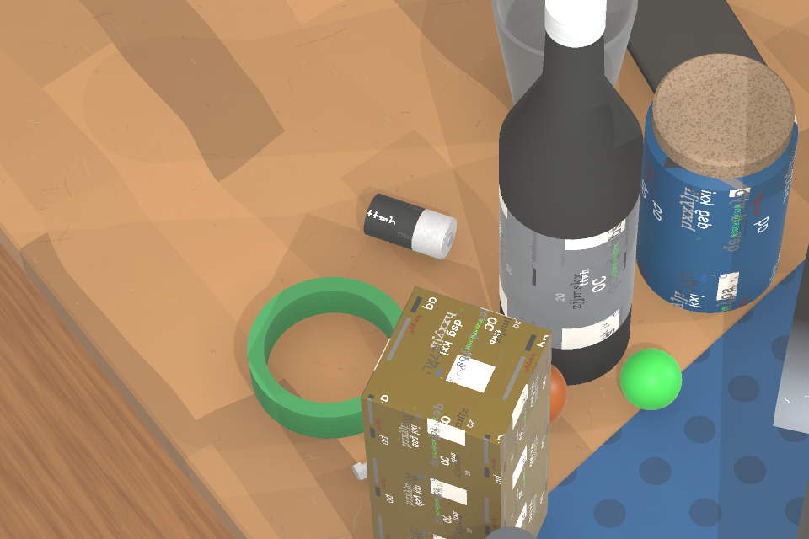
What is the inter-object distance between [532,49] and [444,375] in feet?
0.988

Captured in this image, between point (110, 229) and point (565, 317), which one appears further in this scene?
point (110, 229)

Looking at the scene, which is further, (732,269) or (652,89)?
(652,89)

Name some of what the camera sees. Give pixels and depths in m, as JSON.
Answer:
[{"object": "jar", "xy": [715, 182], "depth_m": 1.403}, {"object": "bottle", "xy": [571, 199], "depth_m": 1.335}]

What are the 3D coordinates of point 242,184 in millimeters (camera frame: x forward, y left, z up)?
(1577, 99, 52)

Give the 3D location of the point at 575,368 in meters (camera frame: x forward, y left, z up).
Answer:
(1.475, -0.098, -0.057)

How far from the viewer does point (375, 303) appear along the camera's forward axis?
1.497m

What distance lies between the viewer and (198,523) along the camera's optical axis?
2.396 metres

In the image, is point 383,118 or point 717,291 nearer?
point 717,291

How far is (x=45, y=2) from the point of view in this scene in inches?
65.42

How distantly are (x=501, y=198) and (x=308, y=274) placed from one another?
0.195 metres

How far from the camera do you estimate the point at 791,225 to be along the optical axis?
1.546 meters

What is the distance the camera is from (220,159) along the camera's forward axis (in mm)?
1588

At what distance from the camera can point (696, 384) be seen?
1486 mm

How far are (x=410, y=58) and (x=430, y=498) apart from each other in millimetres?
392

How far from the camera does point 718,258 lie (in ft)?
4.788

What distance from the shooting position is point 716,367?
1492 mm
